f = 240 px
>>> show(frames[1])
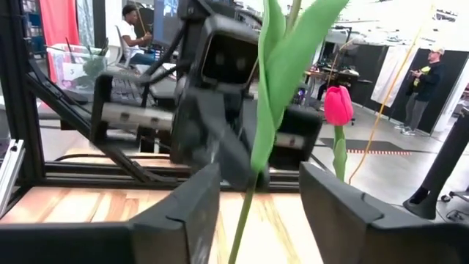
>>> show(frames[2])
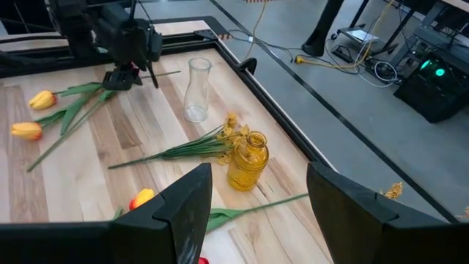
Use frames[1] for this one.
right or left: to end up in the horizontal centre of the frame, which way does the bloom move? Left
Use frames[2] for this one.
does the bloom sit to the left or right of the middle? Left
